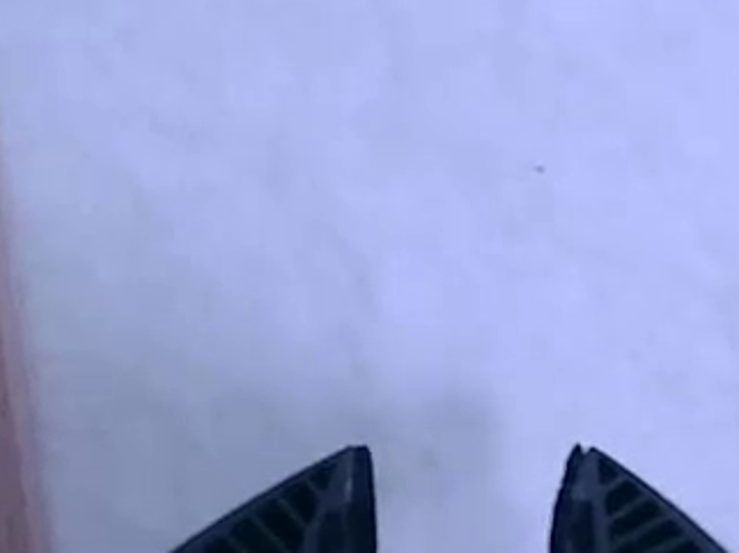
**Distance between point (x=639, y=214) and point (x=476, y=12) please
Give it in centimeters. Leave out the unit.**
3.3

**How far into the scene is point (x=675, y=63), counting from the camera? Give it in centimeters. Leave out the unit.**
13.3

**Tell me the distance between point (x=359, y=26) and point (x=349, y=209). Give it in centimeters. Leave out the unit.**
2.3

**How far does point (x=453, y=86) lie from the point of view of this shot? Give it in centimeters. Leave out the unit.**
13.3

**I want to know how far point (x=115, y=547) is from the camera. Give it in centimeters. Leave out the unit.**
13.7

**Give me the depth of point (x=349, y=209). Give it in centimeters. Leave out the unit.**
13.4

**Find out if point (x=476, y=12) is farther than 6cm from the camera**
Yes.

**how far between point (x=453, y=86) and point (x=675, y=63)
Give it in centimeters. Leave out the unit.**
2.9

